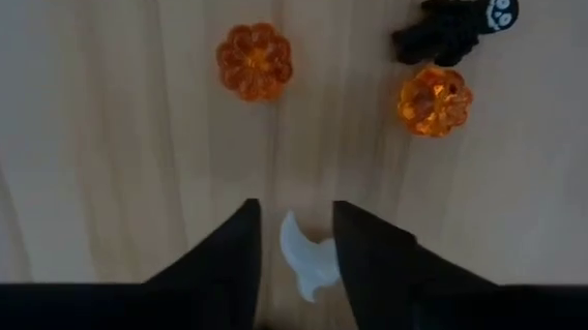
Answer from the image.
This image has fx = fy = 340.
Q: need to line the fingers up with the orange pumpkin trinket at [254, 56], which way, left or right? Tell me briefly.
A: From what I can see, left.
Q: how far till the fingertips are even with the orange pumpkin trinket at [254, 56]
Tell me briefly.
A: The orange pumpkin trinket at [254, 56]: 0.3 in.
Q: In the tool frame, what's the up-or-down component of the offset to the orange pumpkin trinket at [254, 56] from the tool axis? Tell me briefly.
A: 2.0 in up.
